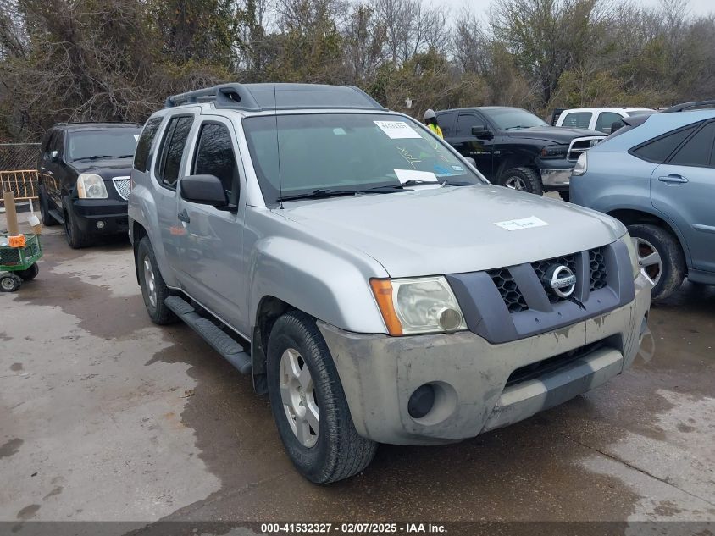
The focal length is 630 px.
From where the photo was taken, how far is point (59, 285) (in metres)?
7.38

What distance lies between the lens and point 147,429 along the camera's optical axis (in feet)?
12.3

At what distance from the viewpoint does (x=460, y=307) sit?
2547 millimetres

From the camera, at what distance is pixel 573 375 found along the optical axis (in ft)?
9.34

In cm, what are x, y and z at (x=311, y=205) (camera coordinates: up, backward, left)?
(34, -337, 25)

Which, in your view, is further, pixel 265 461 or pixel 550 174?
pixel 550 174

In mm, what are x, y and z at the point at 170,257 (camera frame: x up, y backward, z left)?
(79, -4860, 1447)

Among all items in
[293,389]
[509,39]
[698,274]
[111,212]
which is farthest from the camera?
[509,39]

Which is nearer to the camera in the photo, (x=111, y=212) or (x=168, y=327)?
(x=168, y=327)

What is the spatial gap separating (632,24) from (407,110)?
1855 centimetres

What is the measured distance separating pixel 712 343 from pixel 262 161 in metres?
3.64

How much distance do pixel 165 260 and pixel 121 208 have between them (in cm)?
465

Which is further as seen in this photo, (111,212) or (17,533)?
(111,212)

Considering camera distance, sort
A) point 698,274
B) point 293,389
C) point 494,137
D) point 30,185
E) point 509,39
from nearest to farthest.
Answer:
point 293,389, point 698,274, point 494,137, point 30,185, point 509,39

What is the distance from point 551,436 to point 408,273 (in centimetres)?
155

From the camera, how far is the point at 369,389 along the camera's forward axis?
8.27 feet

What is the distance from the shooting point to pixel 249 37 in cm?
2208

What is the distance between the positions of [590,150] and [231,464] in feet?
14.8

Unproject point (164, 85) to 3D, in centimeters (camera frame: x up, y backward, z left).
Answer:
(528, -1821, 559)

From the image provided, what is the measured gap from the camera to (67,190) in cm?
946

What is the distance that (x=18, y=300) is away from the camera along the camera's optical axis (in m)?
6.77

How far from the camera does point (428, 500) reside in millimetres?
2943

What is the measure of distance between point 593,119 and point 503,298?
12528 millimetres
